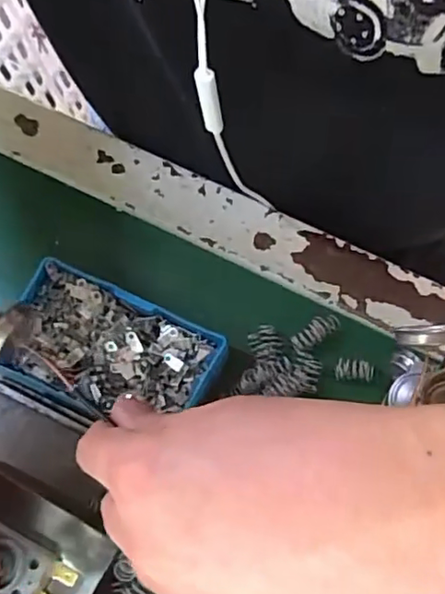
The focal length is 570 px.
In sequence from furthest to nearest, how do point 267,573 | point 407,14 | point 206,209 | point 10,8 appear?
1. point 10,8
2. point 206,209
3. point 407,14
4. point 267,573

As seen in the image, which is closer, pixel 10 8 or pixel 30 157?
pixel 30 157

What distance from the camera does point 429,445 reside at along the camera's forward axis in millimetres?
141

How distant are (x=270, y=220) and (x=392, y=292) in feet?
0.276

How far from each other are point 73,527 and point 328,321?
177 mm

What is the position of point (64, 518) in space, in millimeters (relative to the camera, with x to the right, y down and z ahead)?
(-72, 104, 255)

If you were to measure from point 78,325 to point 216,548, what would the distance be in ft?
0.670

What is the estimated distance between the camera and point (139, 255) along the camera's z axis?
1.204 ft

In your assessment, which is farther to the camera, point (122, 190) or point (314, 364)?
point (122, 190)

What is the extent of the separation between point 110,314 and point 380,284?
15.6cm

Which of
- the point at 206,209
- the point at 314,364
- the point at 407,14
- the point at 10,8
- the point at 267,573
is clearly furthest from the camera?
the point at 10,8

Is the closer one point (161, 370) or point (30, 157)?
point (161, 370)

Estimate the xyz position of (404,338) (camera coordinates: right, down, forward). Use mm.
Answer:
(76, 19, 229)

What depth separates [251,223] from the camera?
0.356m

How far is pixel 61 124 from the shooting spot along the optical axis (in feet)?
1.289

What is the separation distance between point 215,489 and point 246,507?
0.011 meters

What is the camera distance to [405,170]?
323 millimetres

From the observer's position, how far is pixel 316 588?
0.145m

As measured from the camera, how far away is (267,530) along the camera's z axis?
0.144 m

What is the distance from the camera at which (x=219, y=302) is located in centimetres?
36.5

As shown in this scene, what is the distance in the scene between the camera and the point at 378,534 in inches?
5.43

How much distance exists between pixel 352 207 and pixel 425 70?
0.095 metres

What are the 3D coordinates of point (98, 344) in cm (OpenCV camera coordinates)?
(-6.8, 3.1, 33.1)
